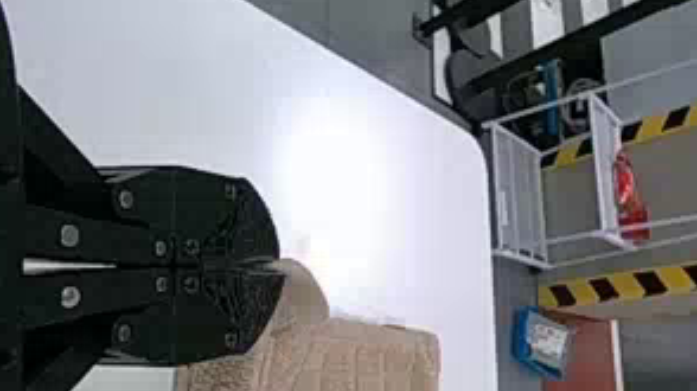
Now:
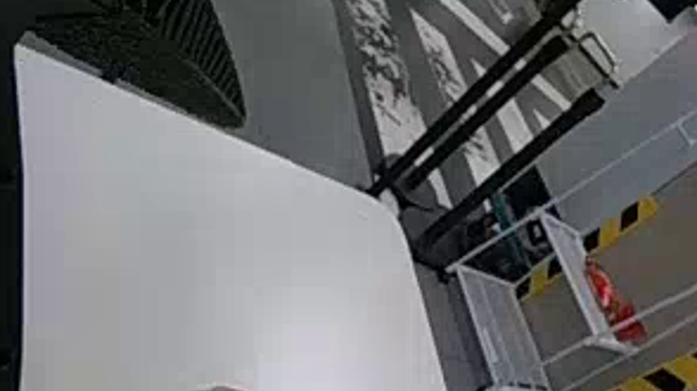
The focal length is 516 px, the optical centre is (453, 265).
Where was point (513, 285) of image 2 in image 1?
[540, 154]
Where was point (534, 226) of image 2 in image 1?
[579, 102]
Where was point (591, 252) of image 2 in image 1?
[626, 144]
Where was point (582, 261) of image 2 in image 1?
[614, 153]
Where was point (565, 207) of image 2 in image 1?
[616, 94]
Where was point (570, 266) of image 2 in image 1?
[601, 156]
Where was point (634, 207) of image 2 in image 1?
[683, 110]
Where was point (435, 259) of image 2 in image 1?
[473, 112]
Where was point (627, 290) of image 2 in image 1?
[646, 191]
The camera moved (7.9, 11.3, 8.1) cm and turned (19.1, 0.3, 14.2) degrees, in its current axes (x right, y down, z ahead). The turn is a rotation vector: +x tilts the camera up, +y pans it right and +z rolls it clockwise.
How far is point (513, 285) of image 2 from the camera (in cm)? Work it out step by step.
In image 1: (540, 154)
Lens distortion: small
With the camera's turn undone = (540, 154) rotated by (-19.1, -0.3, -14.2) degrees = (527, 309)
Disparity in y = 309 - 285 = 24 px
Pixels from centre = 309 - 265 = 44 px
Depth = (focal length · move down - pixels from centre · move ahead) / disparity = (516 · 11.3 - 44 · 8.1) / 24 = (5830.8 - 356.4) / 24 = 5474.4 / 24 = 228.1 cm
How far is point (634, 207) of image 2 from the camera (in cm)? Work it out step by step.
In image 1: (683, 110)
Lens distortion: small
With the camera's turn undone = (683, 110) rotated by (-19.1, -0.3, -14.2) degrees = (645, 237)
Disparity in y = 237 - 207 = 30 px
Pixels from centre = 237 - 265 = -28 px
Depth = (focal length · move down - pixels from centre · move ahead) / disparity = (516 · 11.3 - (-28) · 8.1) / 30 = (5830.8 - (-226.8)) / 30 = 6057.6 / 30 = 201.9 cm
